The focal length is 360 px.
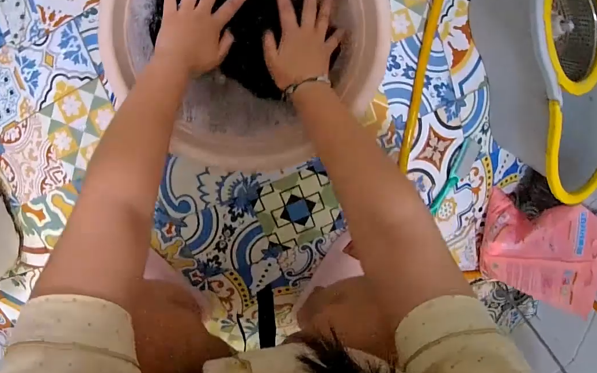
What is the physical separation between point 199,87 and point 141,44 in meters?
0.11

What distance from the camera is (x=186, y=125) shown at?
0.50m

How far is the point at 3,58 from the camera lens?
1.515 feet

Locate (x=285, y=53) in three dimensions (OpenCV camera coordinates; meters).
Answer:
(-0.013, -0.171, 0.438)

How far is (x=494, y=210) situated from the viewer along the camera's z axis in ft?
2.45

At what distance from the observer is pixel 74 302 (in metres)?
0.19

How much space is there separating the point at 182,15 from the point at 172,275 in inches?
19.35

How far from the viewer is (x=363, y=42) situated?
18.66 inches

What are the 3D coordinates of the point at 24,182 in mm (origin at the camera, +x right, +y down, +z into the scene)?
(-550, 11, 565)

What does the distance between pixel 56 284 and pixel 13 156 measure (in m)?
0.53

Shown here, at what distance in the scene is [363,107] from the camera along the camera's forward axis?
48.8cm

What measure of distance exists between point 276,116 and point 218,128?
8.8 centimetres

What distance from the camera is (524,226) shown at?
708 millimetres

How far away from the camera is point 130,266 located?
24.6 cm

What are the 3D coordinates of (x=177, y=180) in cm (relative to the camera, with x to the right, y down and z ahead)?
(-21.9, -0.9, 62.2)

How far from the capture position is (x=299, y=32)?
0.44 metres
